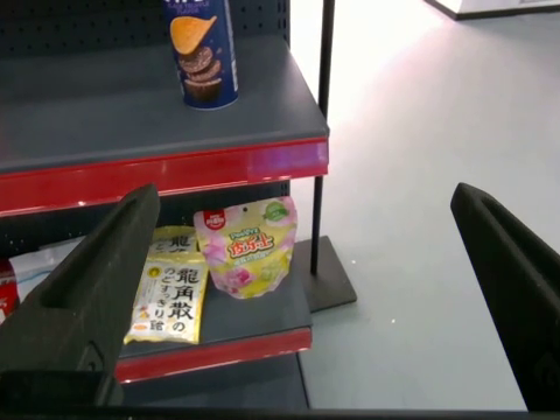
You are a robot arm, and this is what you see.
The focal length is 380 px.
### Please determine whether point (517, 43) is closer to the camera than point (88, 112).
no

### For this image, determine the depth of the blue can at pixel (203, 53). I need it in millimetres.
398 mm

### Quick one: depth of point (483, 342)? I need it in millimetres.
1293 mm

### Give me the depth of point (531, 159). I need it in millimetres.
1943 mm

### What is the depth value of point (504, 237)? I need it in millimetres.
96 mm

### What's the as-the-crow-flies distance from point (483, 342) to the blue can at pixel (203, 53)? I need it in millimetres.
1327 mm

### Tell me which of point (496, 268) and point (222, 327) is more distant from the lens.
point (222, 327)

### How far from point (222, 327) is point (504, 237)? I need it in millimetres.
684 mm

